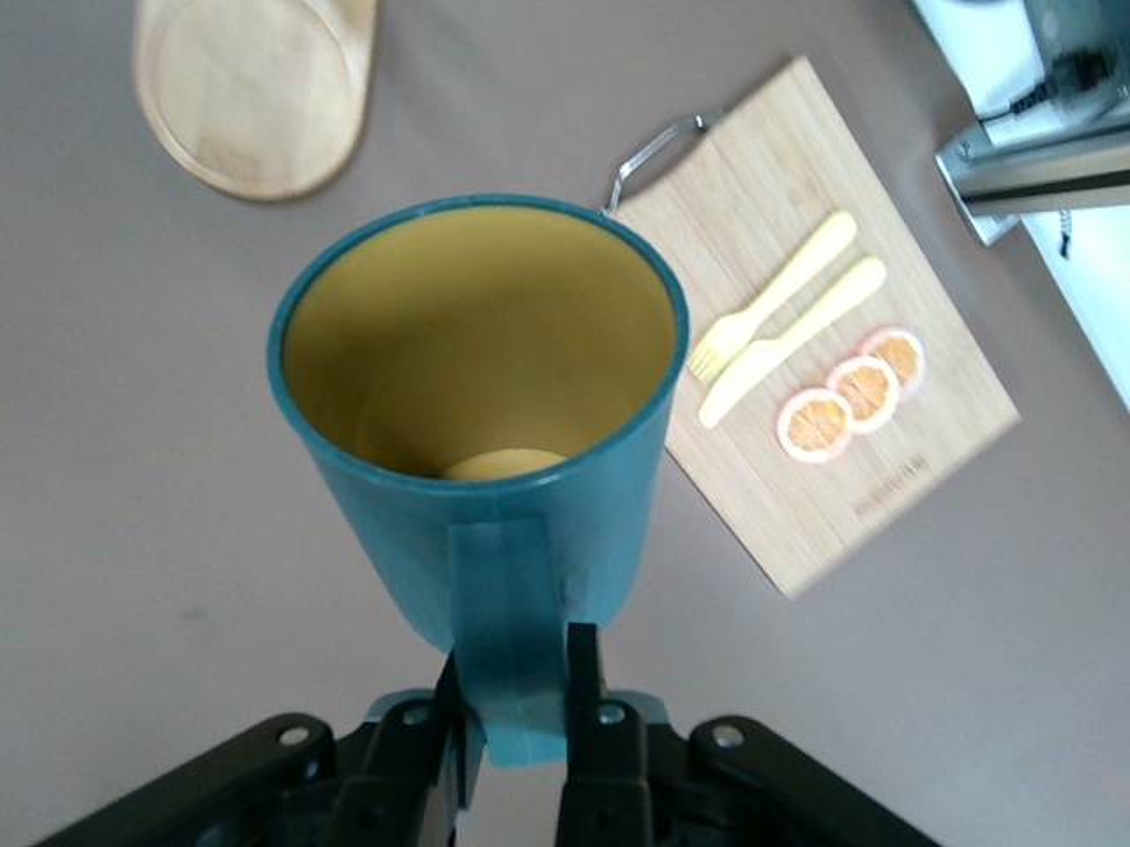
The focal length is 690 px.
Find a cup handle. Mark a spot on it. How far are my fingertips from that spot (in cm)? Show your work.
Where the fingertips would meet: pixel (527, 689), depth ≈ 16.4 cm
Cup handle: pixel (507, 609), depth ≈ 11.4 cm
Ahead = object depth - fingertip depth = 11.4 - 16.4 = -5.0 cm
Right of the fingertips ≈ 0.0 cm
Down from the fingertips ≈ -3.2 cm
Distance = √(ahead² + right² + down²) = √((-5.0)² + 0.0² + (-3.2)²) = 5.9 cm
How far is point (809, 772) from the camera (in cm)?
10.1
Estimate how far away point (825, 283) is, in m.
0.50
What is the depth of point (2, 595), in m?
0.49
